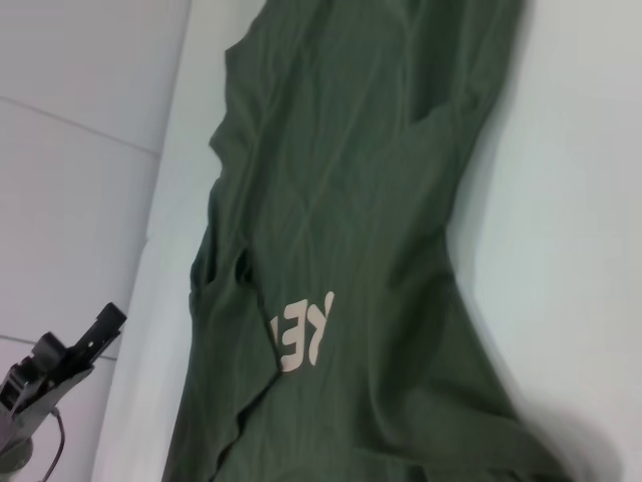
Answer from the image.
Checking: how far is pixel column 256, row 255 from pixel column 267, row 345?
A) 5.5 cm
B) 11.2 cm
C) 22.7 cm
B
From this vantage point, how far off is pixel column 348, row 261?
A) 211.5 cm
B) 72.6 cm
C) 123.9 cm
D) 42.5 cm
D
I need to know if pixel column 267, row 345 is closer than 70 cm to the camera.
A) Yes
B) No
A
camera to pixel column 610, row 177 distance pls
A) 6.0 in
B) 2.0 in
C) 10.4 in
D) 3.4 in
C
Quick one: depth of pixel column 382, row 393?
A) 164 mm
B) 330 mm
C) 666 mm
B
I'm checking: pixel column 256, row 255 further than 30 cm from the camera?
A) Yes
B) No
A
